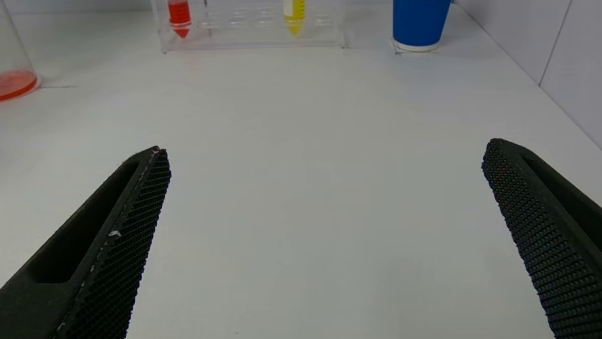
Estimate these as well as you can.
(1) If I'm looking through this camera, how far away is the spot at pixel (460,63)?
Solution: 494 mm
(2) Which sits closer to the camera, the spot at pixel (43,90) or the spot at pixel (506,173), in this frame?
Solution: the spot at pixel (506,173)
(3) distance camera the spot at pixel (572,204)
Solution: 93 mm
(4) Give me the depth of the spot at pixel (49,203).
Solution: 315 mm
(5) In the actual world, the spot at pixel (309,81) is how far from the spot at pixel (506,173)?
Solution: 373 mm
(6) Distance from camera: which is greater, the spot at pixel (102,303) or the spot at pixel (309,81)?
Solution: the spot at pixel (309,81)
